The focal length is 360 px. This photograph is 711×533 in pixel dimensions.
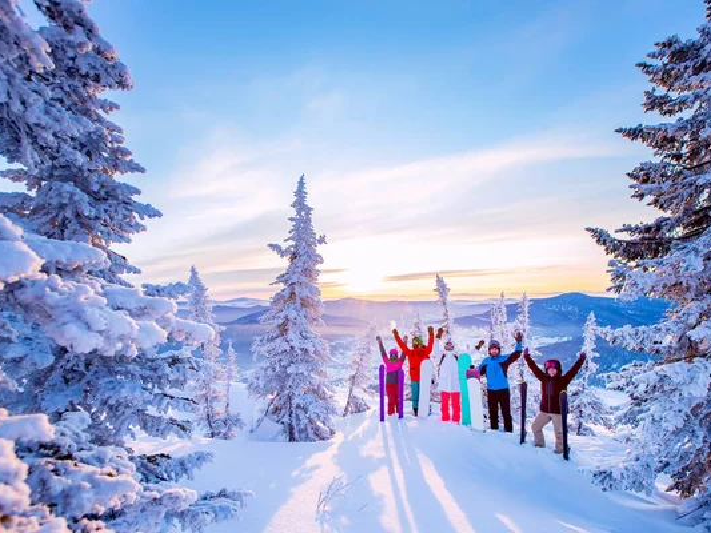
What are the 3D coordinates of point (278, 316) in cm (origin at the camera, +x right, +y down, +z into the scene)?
(-352, 229, 1633)

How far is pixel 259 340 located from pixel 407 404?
14.5m

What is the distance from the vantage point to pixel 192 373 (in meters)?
4.87

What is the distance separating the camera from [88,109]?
19.0 feet

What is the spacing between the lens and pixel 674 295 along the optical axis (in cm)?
731

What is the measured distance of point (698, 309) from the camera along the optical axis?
21.1 feet

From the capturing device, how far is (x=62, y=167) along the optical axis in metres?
5.73

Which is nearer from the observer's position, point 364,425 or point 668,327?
point 668,327

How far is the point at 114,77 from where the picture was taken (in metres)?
5.12

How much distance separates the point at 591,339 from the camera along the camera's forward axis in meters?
25.9

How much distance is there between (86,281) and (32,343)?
5.45ft

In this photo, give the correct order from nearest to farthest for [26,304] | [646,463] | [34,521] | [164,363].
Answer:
[34,521] → [26,304] → [164,363] → [646,463]

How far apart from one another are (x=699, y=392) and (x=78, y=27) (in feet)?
31.6

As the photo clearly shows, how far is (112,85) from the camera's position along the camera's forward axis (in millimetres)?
5228

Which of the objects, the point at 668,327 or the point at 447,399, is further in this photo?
the point at 447,399

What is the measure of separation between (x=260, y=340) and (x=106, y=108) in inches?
477

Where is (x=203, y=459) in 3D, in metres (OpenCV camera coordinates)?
(-1.88, 2.39, 4.45)

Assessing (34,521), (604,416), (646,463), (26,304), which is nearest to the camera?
(34,521)

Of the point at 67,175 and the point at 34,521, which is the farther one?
the point at 67,175

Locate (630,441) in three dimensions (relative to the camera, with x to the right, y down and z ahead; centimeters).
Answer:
(542, 346, 697)

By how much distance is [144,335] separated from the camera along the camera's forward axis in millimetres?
2443

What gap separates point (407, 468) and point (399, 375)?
439 cm

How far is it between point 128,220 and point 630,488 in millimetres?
9864
